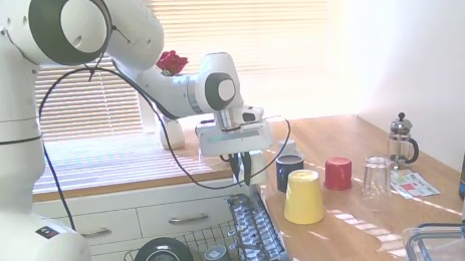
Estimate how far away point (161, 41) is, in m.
0.699
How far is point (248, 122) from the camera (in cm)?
98.1
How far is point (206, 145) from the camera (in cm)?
104.2
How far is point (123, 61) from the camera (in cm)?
69.1
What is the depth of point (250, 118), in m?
0.969
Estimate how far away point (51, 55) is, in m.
0.515
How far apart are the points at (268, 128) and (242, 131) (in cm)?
7.0
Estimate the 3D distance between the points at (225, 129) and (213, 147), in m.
0.066
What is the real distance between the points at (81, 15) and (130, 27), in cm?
14.3
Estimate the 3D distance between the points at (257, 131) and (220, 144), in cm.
10.9
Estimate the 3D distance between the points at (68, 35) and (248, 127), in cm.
54.2
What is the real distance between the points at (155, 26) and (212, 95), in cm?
21.2
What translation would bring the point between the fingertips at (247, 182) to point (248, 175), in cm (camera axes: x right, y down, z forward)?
0.4, -1.9, -2.2
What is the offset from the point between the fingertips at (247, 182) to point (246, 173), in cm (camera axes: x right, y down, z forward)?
-0.2, -2.4, -2.3
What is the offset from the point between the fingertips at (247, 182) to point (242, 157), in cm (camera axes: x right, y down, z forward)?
-1.2, -6.7, -4.0
